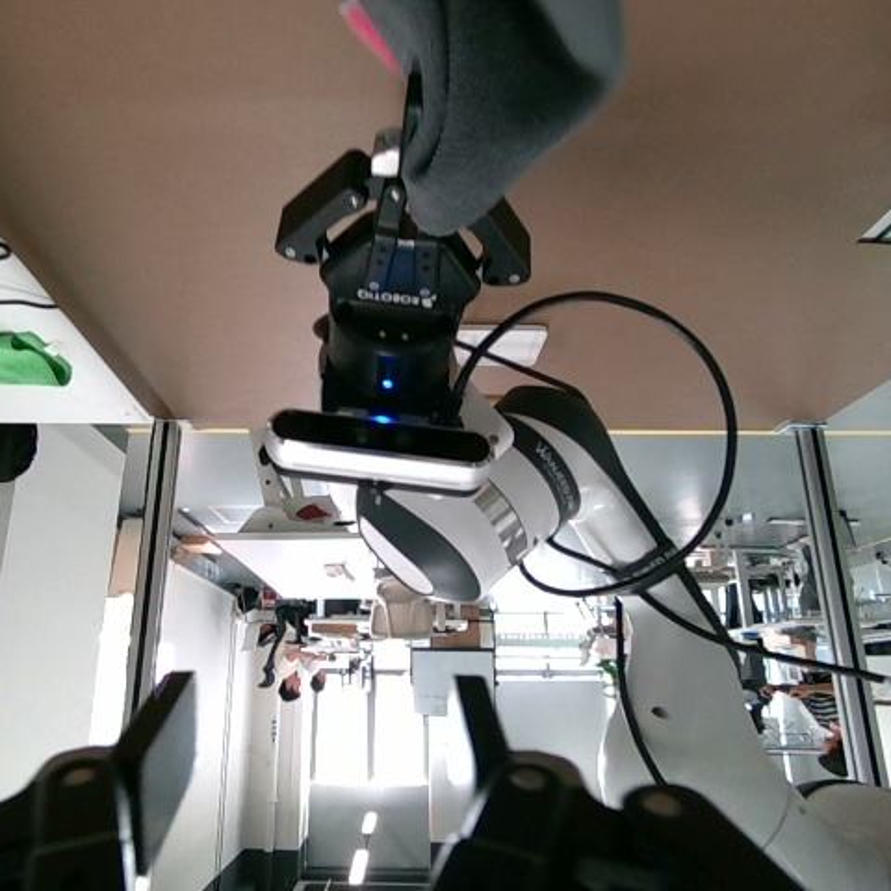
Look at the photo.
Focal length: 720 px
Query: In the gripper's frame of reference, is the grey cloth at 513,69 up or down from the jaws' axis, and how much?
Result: Up by 17.9 centimeters
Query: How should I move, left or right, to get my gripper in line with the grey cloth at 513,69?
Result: Right
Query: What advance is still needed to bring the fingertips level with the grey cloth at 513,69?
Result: 10.1 centimeters
